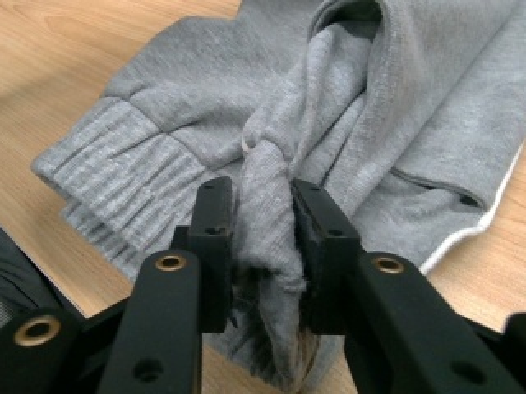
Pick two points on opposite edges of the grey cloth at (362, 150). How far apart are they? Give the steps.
Physical span ≈ 14.5 cm
Opposite edges: (231, 20), (450, 238)
Apparent span = √((450 - 231)² + (238 - 20)²) = 309 px
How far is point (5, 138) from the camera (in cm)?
21.4
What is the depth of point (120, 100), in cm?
15.8
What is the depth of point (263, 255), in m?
0.084
